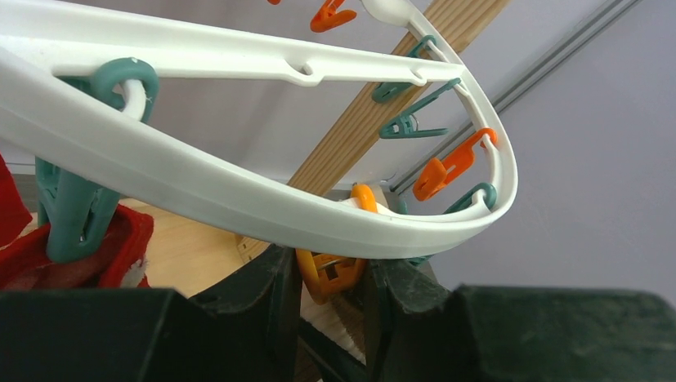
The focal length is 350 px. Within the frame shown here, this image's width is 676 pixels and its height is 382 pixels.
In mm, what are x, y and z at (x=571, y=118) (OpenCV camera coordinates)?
(447, -138, 672)

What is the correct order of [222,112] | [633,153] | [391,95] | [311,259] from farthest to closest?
[633,153] > [222,112] > [391,95] > [311,259]

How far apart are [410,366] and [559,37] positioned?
31.38 inches

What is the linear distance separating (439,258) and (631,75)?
20.38 inches

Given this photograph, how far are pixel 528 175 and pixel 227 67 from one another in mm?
746

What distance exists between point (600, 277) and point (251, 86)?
674mm

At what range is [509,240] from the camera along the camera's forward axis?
2.447ft

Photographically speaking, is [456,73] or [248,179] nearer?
[248,179]

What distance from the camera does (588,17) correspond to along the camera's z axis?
63.4 centimetres

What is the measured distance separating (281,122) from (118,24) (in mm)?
525

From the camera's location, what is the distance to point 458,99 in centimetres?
73.0

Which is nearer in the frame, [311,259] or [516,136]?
[311,259]

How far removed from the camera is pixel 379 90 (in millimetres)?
335

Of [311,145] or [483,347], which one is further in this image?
[311,145]

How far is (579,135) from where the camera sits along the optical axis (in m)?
0.661

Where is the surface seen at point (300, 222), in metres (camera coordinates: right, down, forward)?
(-0.009, 0.007, 0.083)

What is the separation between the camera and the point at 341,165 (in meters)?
0.395

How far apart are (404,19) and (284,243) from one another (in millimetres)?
260

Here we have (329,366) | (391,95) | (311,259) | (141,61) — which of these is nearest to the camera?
(141,61)

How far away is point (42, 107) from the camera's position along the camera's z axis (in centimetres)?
6.3

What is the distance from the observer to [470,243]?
810 mm

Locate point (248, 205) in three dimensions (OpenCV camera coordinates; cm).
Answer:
(-1.9, 0.3, 7.7)

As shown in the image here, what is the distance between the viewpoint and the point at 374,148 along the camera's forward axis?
30.58 inches
